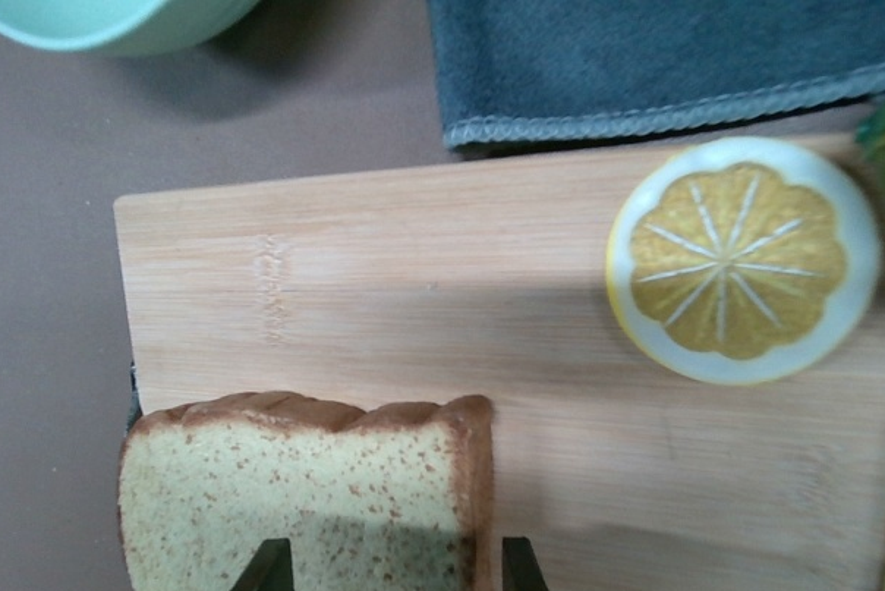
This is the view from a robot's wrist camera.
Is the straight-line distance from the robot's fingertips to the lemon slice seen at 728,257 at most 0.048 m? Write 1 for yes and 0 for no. 0
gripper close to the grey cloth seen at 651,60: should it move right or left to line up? Right
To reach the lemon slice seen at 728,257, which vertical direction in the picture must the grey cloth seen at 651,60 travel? Down
